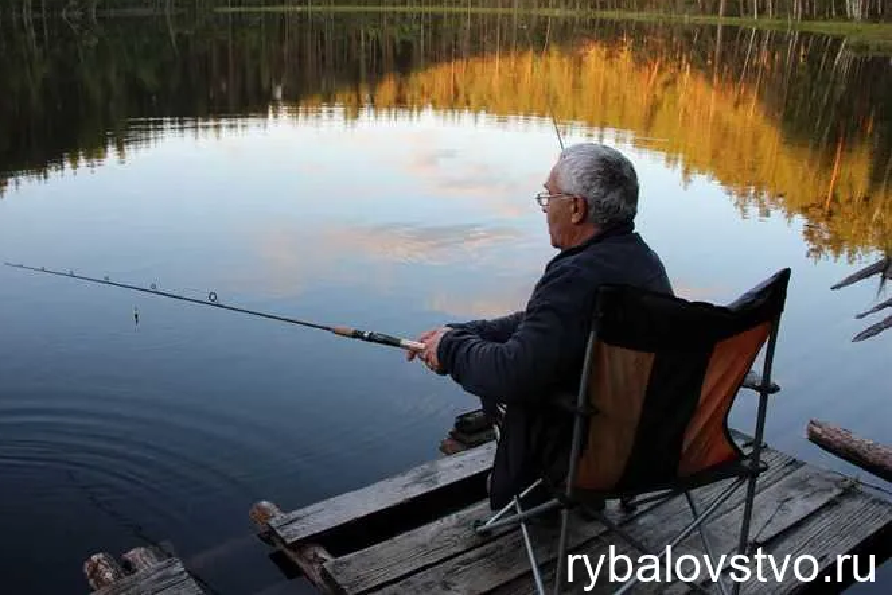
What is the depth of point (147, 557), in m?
3.80
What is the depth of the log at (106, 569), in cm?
369.7
